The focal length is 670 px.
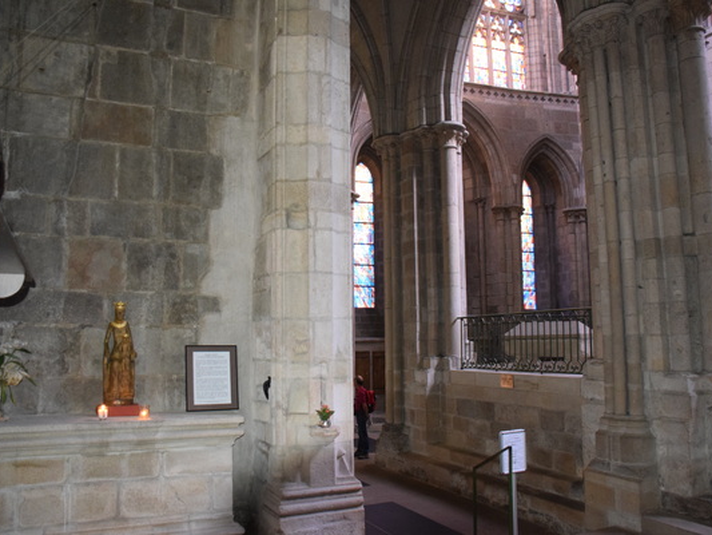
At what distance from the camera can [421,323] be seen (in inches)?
469

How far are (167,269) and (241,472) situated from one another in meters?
1.81

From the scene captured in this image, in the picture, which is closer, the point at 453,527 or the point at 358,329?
the point at 453,527

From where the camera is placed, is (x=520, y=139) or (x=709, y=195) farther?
(x=520, y=139)

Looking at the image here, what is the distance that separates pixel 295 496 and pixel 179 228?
243cm

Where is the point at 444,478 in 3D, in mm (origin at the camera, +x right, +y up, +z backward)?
(1366, -3259, -10389)

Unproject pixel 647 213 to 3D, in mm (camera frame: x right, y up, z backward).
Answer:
(3221, 598, -7403)

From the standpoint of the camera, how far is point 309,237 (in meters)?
5.08

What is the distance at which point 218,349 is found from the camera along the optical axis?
5668 millimetres

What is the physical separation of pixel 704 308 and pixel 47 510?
21.3 feet

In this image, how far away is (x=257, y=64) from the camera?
19.9 feet

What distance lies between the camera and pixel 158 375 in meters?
5.58

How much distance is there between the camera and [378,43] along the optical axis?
12974 millimetres

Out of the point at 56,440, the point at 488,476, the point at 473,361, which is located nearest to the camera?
the point at 56,440

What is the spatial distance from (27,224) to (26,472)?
1.88 meters

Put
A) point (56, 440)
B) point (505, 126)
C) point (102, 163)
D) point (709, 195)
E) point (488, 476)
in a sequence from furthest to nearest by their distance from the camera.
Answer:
point (505, 126), point (488, 476), point (709, 195), point (102, 163), point (56, 440)

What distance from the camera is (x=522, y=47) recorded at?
20558 mm

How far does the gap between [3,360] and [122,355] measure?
31.9 inches

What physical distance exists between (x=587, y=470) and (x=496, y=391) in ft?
9.00

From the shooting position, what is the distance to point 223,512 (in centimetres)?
517

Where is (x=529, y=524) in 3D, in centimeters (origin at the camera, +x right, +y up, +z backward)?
(220, -325, -847)

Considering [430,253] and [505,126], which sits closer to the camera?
[430,253]

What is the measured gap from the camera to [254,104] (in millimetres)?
6053
